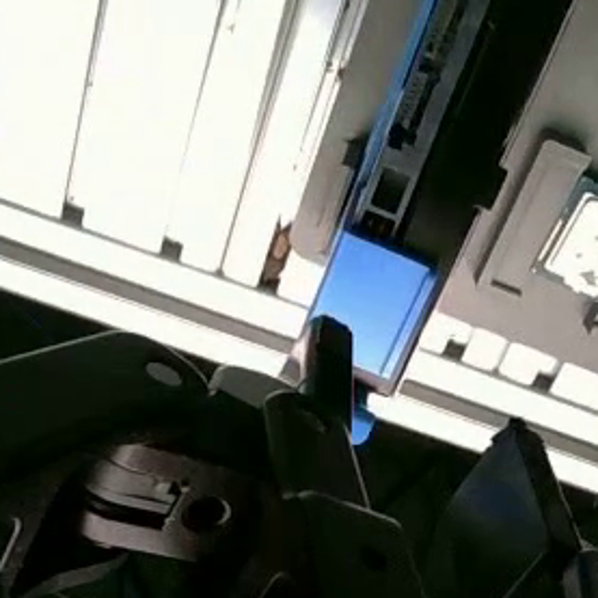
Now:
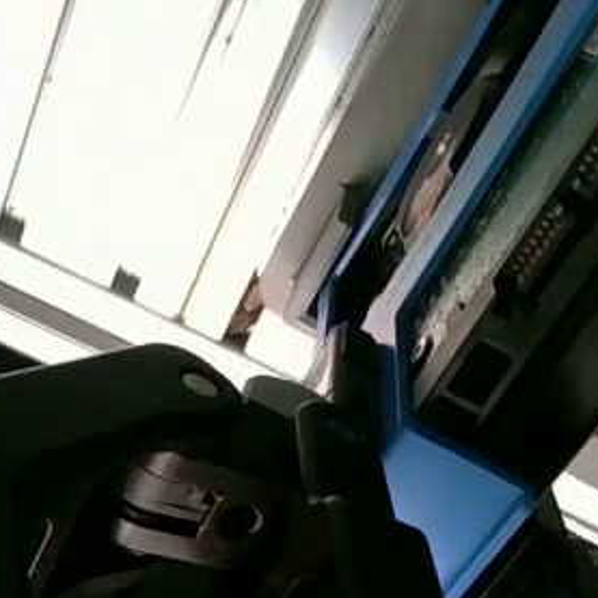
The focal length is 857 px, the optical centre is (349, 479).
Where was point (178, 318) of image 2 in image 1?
[218, 271]
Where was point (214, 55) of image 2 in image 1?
[221, 43]
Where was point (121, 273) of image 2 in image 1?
[167, 240]
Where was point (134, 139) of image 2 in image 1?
[165, 122]
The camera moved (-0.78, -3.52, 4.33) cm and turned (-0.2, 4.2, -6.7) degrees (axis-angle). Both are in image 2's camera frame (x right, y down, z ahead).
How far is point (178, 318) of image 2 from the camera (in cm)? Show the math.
Match in image 1: (218, 271)
Lens distortion: small
Without the rotation = (218, 271) rotated by (0.2, -4.2, 6.7) degrees = (179, 247)
Shift in y = 247 - 318 = -71 px
Pixels from centre = 247 - 479 = -232 px
Depth = (focal length * move down - pixels from centre * move ahead) / shift = (857 * (-3.52) - (-232) * 4.33) / (-71) = (-3016.64 - (-1004.56)) / (-71) = -2012.08 / (-71) = 28.3 cm
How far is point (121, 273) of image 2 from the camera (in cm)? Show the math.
Match in image 1: (167, 240)
Lens distortion: small
Without the rotation = (167, 240) rotated by (0.2, -4.2, 6.7) degrees = (130, 209)
Shift in y = 209 - 273 = -64 px
Pixels from centre = 209 - 479 = -270 px
Depth = (focal length * move down - pixels from centre * move ahead) / shift = (857 * (-3.52) - (-270) * 4.33) / (-64) = (-3016.64 - (-1169.1)) / (-64) = -1847.54 / (-64) = 28.9 cm
